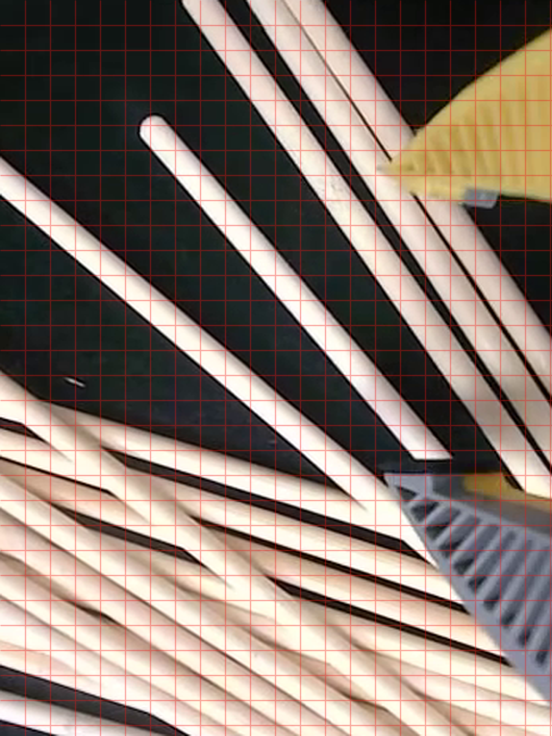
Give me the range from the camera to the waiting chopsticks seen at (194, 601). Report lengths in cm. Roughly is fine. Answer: 15 centimeters
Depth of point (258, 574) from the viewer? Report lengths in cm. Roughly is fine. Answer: 15 centimeters
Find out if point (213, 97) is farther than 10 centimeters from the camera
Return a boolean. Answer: true
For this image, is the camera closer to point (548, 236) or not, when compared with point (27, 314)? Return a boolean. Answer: true
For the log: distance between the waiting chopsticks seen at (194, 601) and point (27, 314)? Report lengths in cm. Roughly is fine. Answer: 7 centimeters
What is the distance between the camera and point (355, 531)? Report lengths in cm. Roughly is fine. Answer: 15 centimeters
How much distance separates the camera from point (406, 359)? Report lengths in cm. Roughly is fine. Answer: 14 centimeters
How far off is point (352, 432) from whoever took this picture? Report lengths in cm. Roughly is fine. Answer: 14 centimeters
